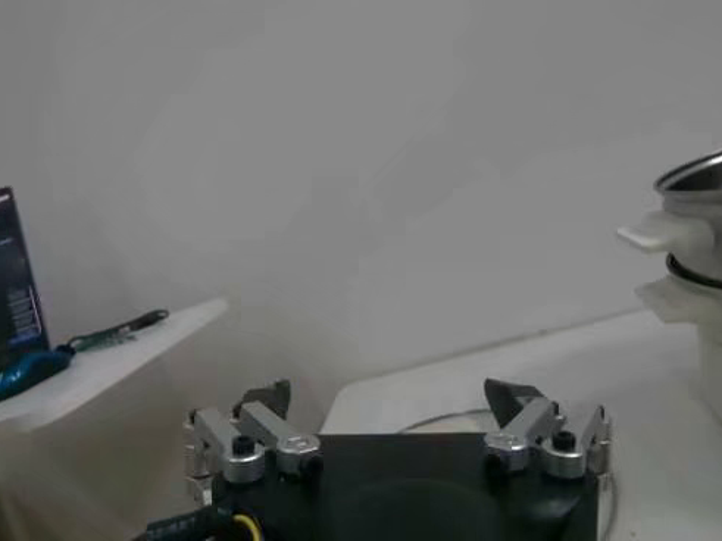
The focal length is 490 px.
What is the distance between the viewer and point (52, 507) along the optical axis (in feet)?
3.373

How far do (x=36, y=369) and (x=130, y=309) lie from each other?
37.5 centimetres

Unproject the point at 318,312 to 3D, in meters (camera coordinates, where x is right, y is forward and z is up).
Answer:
(-0.073, 0.829, -0.072)

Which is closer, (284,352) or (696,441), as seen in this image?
(696,441)

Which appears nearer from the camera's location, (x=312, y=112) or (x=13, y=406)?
(x=13, y=406)

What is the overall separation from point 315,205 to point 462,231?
0.238 m

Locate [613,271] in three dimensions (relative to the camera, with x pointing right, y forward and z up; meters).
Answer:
(0.388, 0.737, -0.001)

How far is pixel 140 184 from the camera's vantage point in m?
0.822

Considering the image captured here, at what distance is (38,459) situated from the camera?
1.002 m

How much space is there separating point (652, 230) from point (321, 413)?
641 mm

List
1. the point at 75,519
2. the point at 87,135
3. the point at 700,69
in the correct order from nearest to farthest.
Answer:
the point at 700,69
the point at 87,135
the point at 75,519

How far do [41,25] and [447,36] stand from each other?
2.148 feet

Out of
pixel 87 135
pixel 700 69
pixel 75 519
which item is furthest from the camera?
pixel 75 519

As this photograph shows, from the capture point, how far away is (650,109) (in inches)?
26.52

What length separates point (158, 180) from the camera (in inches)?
32.08

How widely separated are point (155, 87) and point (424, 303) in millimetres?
560

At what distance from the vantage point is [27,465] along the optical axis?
39.85 inches

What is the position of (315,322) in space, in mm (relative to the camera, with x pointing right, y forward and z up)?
(-78, 834, -90)

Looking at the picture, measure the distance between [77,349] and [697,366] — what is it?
0.770m

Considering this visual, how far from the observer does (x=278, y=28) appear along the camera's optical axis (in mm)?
729

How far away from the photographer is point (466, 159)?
731 millimetres

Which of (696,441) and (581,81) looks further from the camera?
(581,81)

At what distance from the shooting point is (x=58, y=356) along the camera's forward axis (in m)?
0.544
